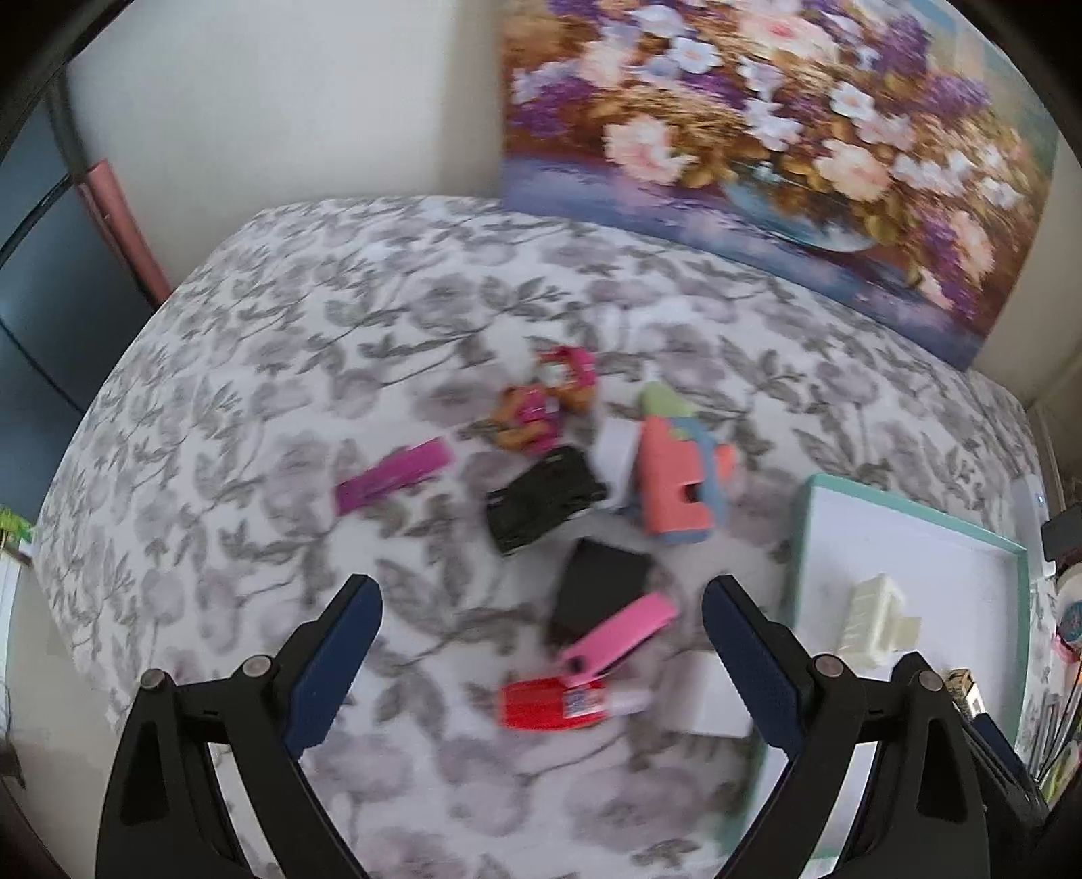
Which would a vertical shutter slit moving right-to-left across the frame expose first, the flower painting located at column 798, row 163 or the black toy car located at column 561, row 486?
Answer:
The flower painting.
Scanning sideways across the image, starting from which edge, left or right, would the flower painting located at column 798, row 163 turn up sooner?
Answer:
Right.
